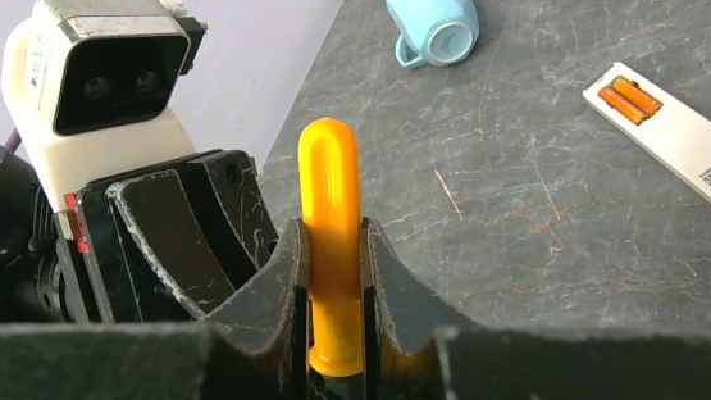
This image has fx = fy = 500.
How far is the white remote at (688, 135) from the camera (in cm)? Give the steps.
Real span: about 3.8 cm
Endpoints: (664, 165), (703, 117)
Apparent span = sqrt((703 - 664)^2 + (165 - 117)^2) = 62 px
Distance = focal length * real span / apparent span = 500 * 3.8 / 62 = 30.6 cm
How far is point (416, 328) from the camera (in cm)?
7.9
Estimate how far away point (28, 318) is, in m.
0.222
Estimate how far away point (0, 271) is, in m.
0.206
